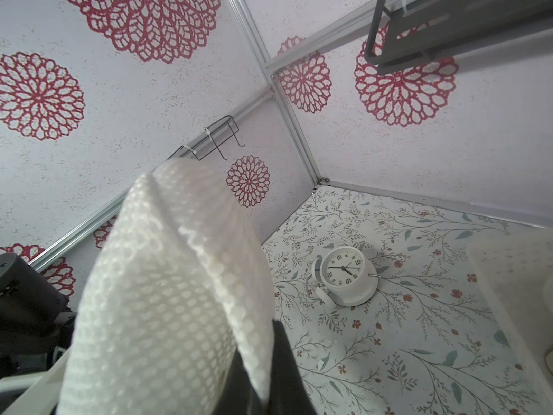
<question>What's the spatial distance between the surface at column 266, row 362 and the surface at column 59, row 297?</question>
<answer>232 mm</answer>
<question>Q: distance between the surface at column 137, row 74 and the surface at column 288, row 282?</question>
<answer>644 mm</answer>
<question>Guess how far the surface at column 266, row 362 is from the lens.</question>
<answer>66 mm</answer>
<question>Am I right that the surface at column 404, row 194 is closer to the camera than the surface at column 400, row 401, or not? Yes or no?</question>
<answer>no</answer>
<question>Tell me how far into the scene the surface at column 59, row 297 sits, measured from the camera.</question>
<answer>195 mm</answer>
